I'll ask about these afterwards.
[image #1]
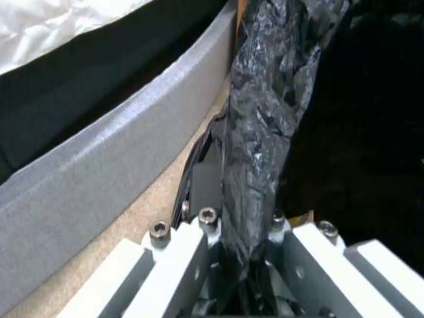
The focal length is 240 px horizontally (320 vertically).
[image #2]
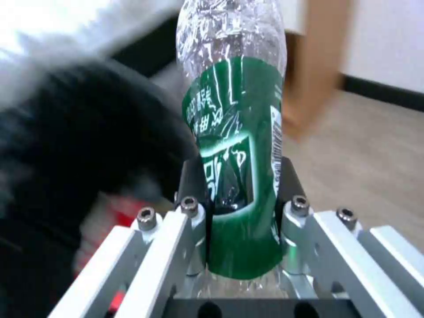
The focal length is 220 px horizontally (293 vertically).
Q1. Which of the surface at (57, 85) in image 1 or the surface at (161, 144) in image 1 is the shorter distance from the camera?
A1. The surface at (57, 85) in image 1 sits closer.

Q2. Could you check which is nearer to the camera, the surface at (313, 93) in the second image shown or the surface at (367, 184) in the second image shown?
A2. The surface at (367, 184) in the second image shown is closer to the camera.

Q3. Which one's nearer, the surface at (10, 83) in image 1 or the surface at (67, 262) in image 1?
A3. Should be the surface at (10, 83) in image 1.

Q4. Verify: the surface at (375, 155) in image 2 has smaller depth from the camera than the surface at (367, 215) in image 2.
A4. no

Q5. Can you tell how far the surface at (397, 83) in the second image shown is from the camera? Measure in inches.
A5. I'd estimate 28.9 inches.

